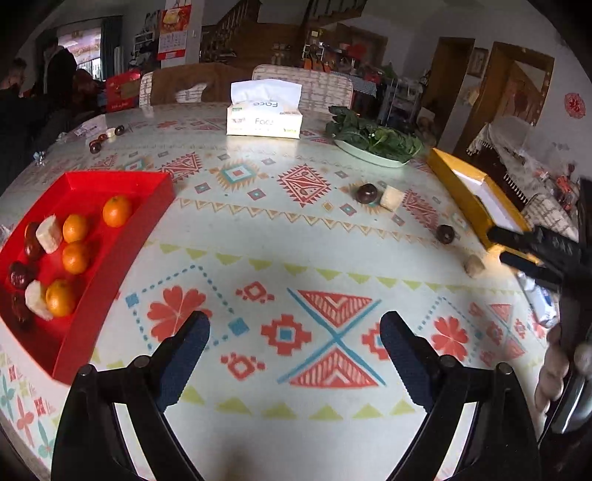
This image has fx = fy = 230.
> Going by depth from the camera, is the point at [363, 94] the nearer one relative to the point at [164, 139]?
no
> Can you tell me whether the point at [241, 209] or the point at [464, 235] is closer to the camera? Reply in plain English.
I'd say the point at [241, 209].
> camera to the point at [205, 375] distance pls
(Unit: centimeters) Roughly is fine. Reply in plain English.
13 cm, roughly.
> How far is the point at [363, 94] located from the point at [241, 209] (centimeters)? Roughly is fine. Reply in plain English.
They're about 316 cm apart.
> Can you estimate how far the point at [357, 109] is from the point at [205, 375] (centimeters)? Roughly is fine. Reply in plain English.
I'd say 357 cm.
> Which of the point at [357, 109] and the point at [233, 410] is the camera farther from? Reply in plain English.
The point at [357, 109], it's more distant.
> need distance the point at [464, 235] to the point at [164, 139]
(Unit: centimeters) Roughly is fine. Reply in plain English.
56 cm or so.
